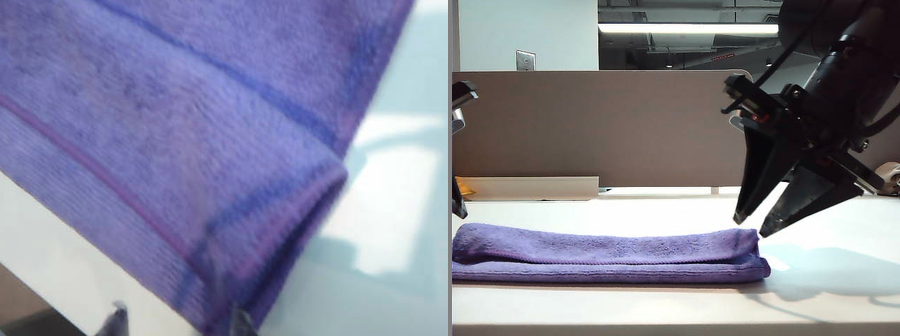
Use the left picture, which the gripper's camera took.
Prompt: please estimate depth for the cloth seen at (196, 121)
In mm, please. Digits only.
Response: 135

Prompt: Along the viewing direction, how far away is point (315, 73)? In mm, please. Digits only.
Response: 120

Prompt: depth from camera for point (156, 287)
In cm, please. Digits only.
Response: 15.2

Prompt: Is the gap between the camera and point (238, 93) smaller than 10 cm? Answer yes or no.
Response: No

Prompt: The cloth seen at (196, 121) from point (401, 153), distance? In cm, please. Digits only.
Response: 6.4

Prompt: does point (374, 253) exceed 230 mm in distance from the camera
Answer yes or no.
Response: No

